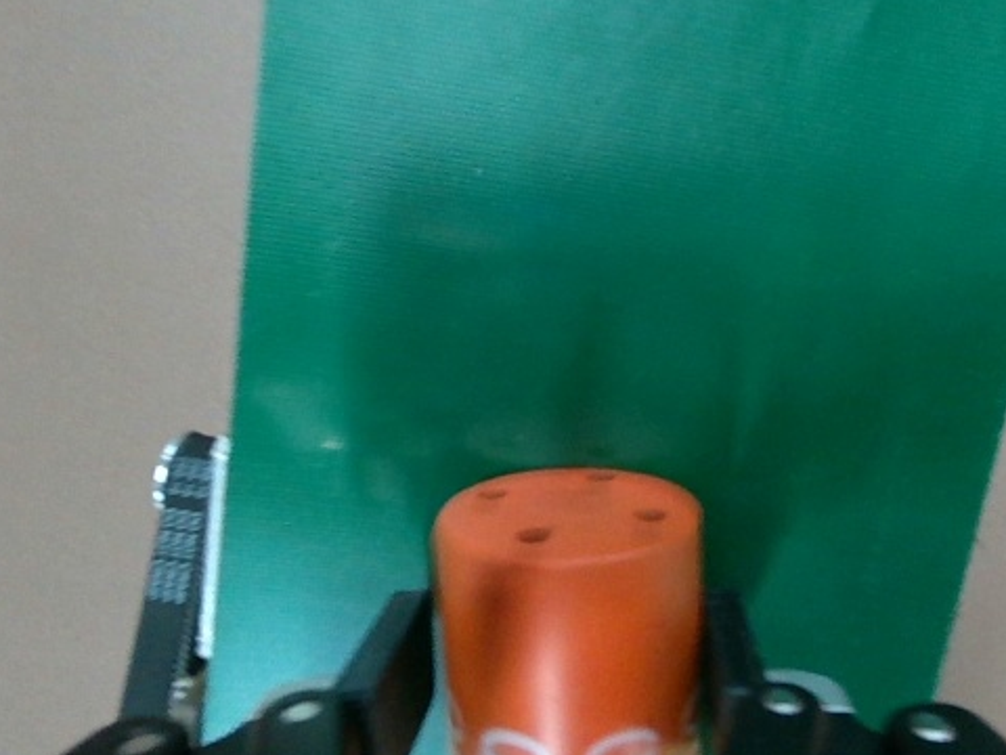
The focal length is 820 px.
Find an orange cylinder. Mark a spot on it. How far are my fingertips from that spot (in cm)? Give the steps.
Where the fingertips would meet: pixel (567, 631), depth ≈ 16.4 cm
Orange cylinder: pixel (566, 619), depth ≈ 12.3 cm
Ahead = object depth - fingertip depth = 12.3 - 16.4 = -4.1 cm
Right of the fingertips ≈ 0.3 cm
Down from the fingertips ≈ -1.7 cm
Distance = √(ahead² + right² + down²) = √((-4.1)² + 0.3² + (-1.7)²) = 4.4 cm
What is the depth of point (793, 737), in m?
0.107
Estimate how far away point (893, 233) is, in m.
0.146
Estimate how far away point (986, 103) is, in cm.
14.2
